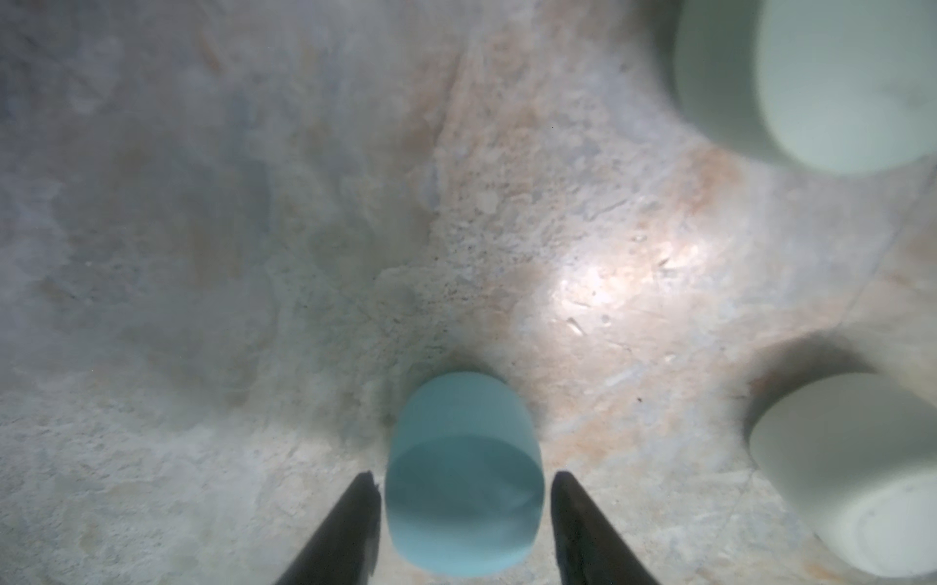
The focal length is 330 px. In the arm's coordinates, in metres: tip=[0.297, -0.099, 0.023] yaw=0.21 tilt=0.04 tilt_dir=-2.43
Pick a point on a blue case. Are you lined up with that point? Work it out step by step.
Blue case: at (461, 476)
Where the gripper would land: (462, 484)
Error right in the picture ≈ 0.000 m
Error up in the picture ≈ 0.019 m
Picture right, in the arm's axes = (cos(yaw), sin(yaw)) = (cos(0.21), sin(0.21)) = (0.978, 0.208)
Picture up, in the arm's axes = (-sin(yaw), cos(yaw)) = (-0.208, 0.978)
Move = error right · picture right + error up · picture up = 0.000 · (0.978, 0.208) + 0.019 · (-0.208, 0.978) = (-0.004, 0.019) m
New position = tip + move = (0.297, -0.099) + (-0.004, 0.019) = (0.293, -0.080) m
Distance to move = √((-0.004)² + 0.019²) = 0.019 m
Lined up (within 0.02 m)? 0.019 < 0.02, so yes
